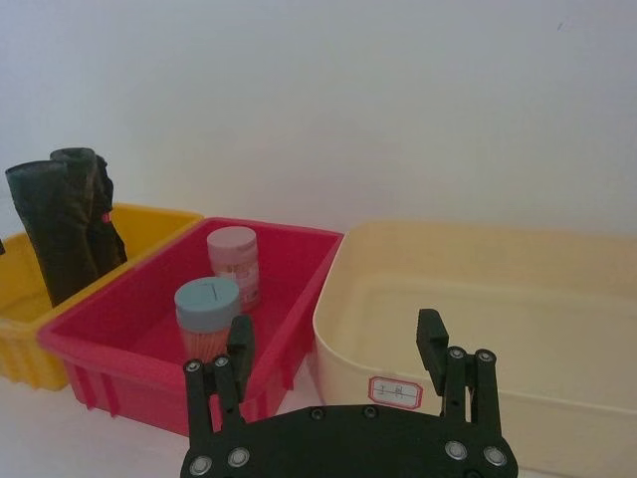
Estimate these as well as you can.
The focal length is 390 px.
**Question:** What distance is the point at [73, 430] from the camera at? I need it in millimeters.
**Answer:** 292

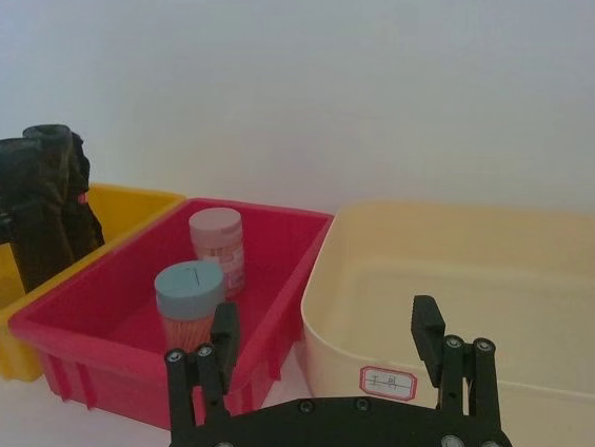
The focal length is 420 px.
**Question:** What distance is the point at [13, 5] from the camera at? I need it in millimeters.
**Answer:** 546

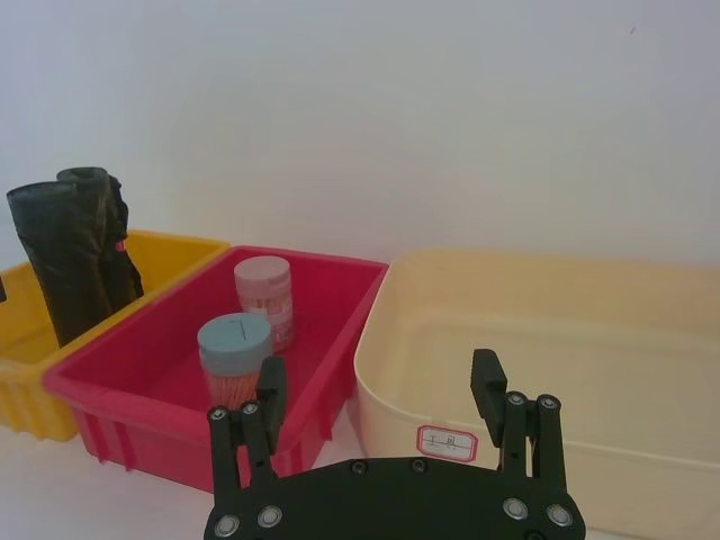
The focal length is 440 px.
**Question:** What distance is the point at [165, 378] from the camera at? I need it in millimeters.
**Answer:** 382

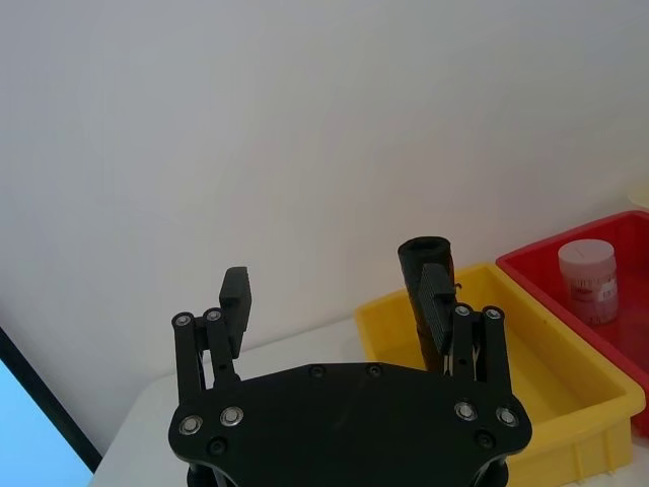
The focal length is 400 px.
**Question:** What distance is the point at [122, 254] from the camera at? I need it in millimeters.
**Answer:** 519

